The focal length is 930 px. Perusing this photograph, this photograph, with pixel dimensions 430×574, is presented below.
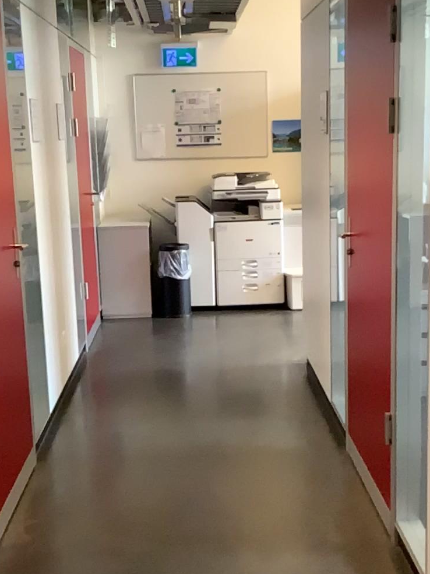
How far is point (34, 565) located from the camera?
3348 mm

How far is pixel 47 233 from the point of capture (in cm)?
493

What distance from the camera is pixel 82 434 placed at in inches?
188

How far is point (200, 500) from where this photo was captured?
3.88 metres

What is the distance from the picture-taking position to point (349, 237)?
3857mm

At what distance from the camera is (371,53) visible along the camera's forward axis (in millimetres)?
3462

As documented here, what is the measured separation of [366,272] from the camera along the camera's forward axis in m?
3.74

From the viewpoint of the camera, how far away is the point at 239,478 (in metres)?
4.11

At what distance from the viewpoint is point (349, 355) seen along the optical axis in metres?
4.02
